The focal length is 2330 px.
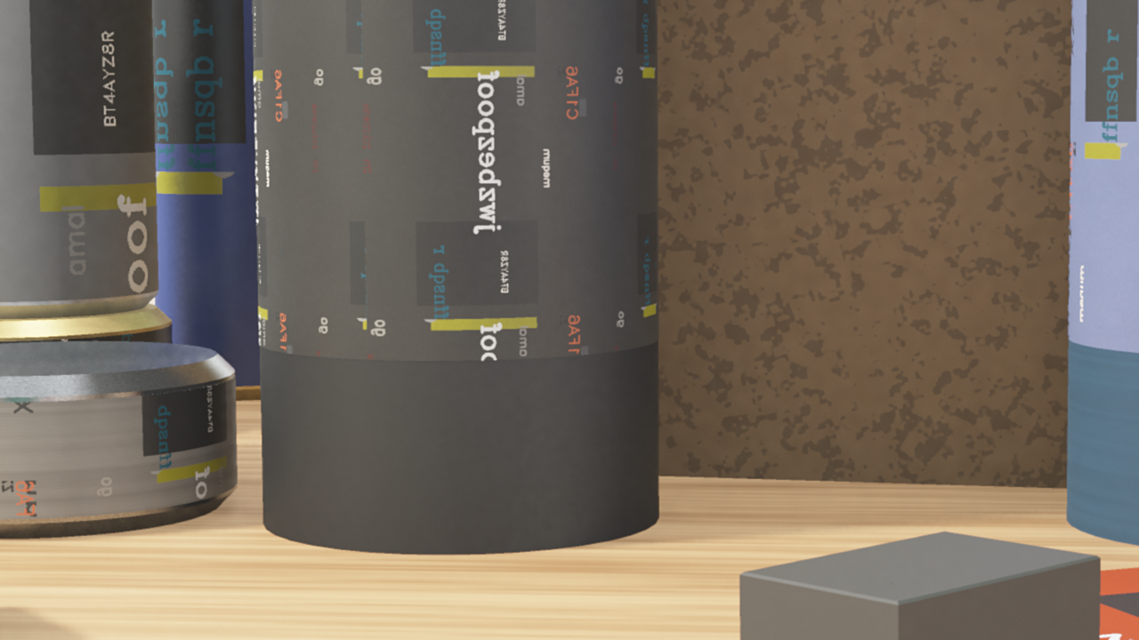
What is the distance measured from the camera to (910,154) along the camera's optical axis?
0.55 meters

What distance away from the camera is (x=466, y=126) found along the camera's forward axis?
18.41 inches

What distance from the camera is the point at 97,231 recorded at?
638 millimetres

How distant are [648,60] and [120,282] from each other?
0.21 m

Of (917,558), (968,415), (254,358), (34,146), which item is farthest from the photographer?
(254,358)

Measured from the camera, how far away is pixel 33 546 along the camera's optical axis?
1.605 feet

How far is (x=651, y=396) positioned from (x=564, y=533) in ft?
0.13

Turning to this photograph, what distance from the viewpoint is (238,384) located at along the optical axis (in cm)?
73.0

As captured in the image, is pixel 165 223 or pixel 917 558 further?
pixel 165 223

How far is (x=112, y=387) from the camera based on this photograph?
1.634ft

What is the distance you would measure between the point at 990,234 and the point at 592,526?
13.2 centimetres

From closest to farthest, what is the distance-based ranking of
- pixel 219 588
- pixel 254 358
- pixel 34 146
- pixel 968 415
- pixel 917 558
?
pixel 917 558
pixel 219 588
pixel 968 415
pixel 34 146
pixel 254 358

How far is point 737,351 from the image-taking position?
0.57 m

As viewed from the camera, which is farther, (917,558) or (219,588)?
(219,588)

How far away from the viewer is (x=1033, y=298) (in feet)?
1.81

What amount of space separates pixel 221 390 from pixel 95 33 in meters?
0.15

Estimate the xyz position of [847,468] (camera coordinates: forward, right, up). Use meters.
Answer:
(0.565, 0.068, -0.036)

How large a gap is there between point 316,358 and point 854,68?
0.515 ft

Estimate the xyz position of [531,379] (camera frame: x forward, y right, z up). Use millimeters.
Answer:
(475, -8, -12)

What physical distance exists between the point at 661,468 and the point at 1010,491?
0.09 meters

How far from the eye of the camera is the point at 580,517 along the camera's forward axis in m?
0.48

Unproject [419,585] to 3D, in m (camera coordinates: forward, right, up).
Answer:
(0.445, -0.029, -0.051)

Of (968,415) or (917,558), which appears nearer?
(917,558)
